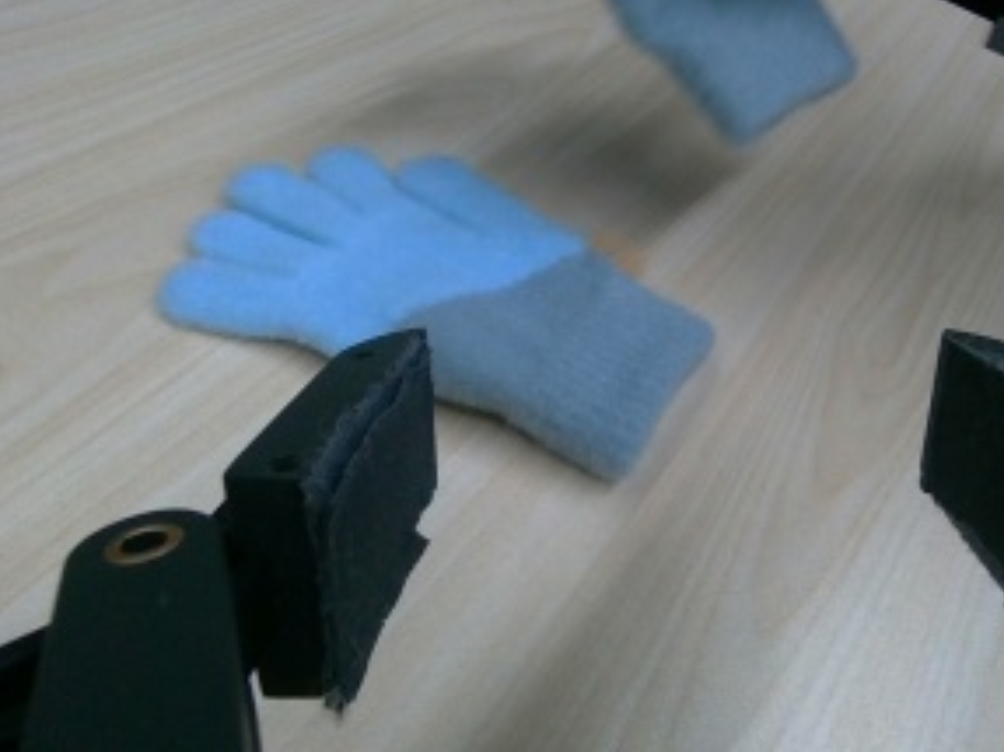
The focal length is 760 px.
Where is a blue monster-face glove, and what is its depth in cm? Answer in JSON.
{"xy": [351, 253], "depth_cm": 19.8}
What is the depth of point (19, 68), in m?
0.229
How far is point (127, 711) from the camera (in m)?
0.048
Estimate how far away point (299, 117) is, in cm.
24.3
